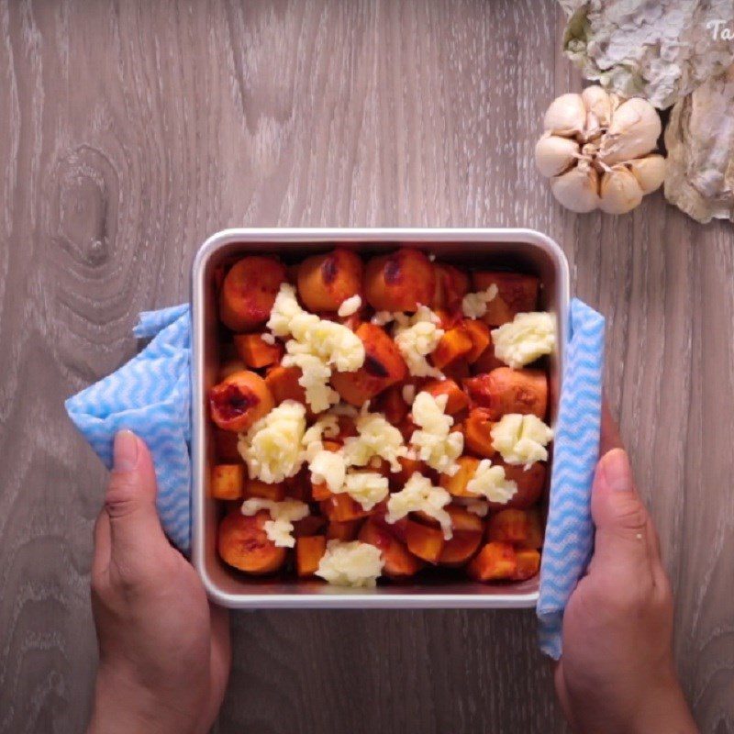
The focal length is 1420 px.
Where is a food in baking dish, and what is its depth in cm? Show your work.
Position in the image: (379, 418)
Edge pixels: (222, 363), (544, 473)
Size in the image = √((544 − 222)² + (473 − 363)²) = 340 px
Physical size ≈ 18.3 cm
Distance = focal length × physical size / size in the image = 1420 × 18.3 / 340 = 76.4 cm
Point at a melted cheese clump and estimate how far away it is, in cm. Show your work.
Position in the image: (314, 347)
Edge pixels: (280, 288), (338, 401)
Size in the image = √((338 − 280)² + (401 − 288)²) = 127 px
Physical size ≈ 6.7 cm
Distance = focal length × physical size / size in the image = 1420 × 6.7 / 127 = 74.9 cm
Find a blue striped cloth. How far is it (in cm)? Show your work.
Position in the image: (572, 474)
Edge pixels: (550, 656), (592, 309)
Size in the image = √((592 − 550)² + (656 − 309)²) = 350 px
Physical size ≈ 18.5 cm
Distance = focal length × physical size / size in the image = 1420 × 18.5 / 350 = 75.1 cm
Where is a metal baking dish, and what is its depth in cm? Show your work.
Position in the image: (205, 369)
Edge pixels: (269, 606), (420, 231)
Size in the image = √((420 − 269)² + (606 − 231)²) = 404 px
Physical size ≈ 21.5 cm
Distance = focal length × physical size / size in the image = 1420 × 21.5 / 404 = 75.6 cm
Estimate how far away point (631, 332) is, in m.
0.845
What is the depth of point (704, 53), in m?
0.833
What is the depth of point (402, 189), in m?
0.843
